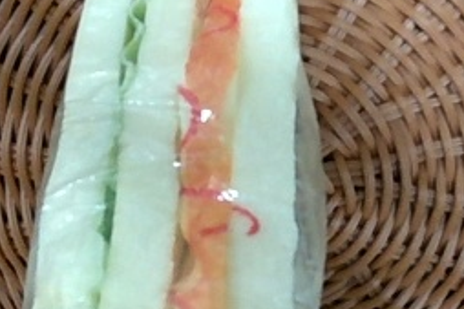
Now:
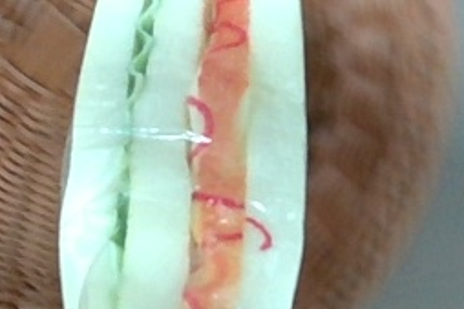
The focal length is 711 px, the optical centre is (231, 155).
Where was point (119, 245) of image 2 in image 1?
moved
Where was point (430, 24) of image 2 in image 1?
out of view
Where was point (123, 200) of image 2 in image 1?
moved
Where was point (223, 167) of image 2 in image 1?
moved
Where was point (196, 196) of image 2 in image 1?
moved
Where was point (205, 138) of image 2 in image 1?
moved
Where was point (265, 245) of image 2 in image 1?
moved
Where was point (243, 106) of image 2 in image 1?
moved
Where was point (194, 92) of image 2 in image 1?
moved
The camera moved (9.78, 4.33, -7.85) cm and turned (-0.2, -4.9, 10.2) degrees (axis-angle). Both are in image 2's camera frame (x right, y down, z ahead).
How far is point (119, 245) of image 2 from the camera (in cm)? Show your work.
Same point in image 1: it moved, so can't triangulate
Depth by eye ≈ 13.7 cm
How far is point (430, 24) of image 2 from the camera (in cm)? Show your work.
Same point in image 1: out of view, so can't triangulate
Depth by eye ≈ 22.3 cm
